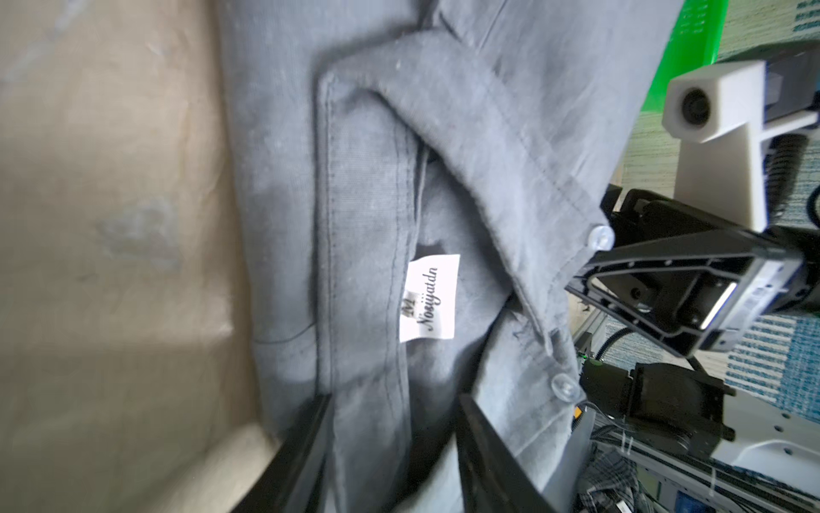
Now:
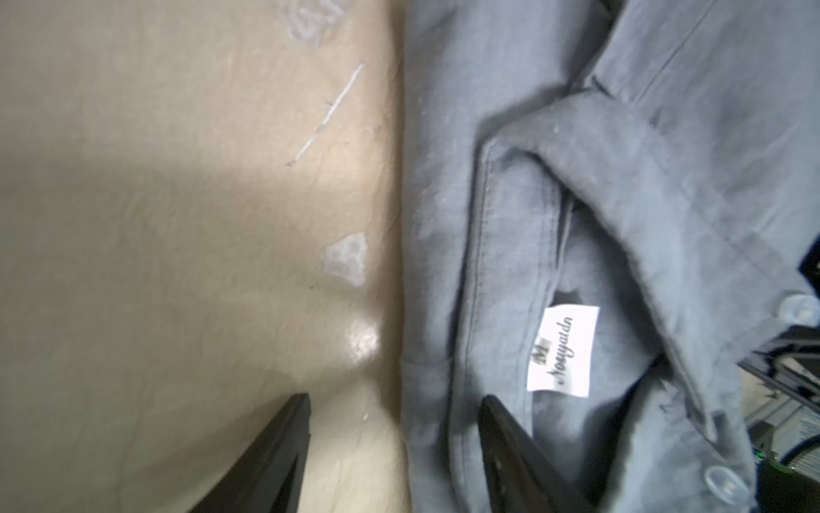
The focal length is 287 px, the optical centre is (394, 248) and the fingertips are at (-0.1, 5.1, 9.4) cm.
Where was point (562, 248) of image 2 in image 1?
[419, 200]
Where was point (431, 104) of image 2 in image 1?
[244, 15]
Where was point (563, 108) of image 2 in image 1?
[407, 44]
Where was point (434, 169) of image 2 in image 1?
[261, 104]
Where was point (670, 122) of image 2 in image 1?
[509, 71]
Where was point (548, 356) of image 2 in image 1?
[415, 307]
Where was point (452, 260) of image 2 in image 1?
[297, 218]
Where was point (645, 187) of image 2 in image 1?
[488, 133]
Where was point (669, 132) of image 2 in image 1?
[508, 82]
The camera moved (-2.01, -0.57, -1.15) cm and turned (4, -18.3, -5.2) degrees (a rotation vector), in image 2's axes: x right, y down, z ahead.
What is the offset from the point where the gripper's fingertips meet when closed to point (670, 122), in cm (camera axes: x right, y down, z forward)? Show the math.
Match in image 1: (509, 71)
Lens distortion: small
With the camera's turn undone = (509, 71) rotated by (-4, 18.3, 5.2) degrees = (646, 80)
Shift in y = 80 - 122 = -42 px
Pixels from centre = 80 - 248 = -168 px
Depth = (focal length * move down - pixels from centre * move ahead) / shift = (287 * (-0.57) - (-168) * (-1.15)) / (-42) = (-163.59 - 193.2) / (-42) = -356.79 / (-42) = 8.5 cm
Right of the camera ≈ 8.2 cm
Down from the camera ≈ -3.5 cm
From the fingertips = (right, down, depth) - fingertips = (8.2, -3.5, 8.5) - (-0.1, 5.1, 9.4) = (8.3, -8.6, -0.9) cm
Between the fingers? no
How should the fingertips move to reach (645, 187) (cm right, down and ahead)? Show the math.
Match in image 1: (488, 133)
Lens distortion: small
With the camera's turn undone = (488, 133) rotated by (-4, 18.3, 5.2) degrees = (613, 152)
Shift in y = 152 - 187 = -35 px
Pixels from centre = 152 - 248 = -96 px
Depth = (focal length * move down - pixels from centre * move ahead) / shift = (287 * (-0.57) - (-96) * (-1.15)) / (-35) = (-163.59 - 110.4) / (-35) = -273.99 / (-35) = 7.8 cm
Right of the camera ≈ 6.9 cm
Down from the camera ≈ -1.5 cm
From the fingertips = (right, down, depth) - fingertips = (6.9, -1.5, 7.8) - (-0.1, 5.1, 9.4) = (7.0, -6.6, -1.6) cm
Between the fingers? no
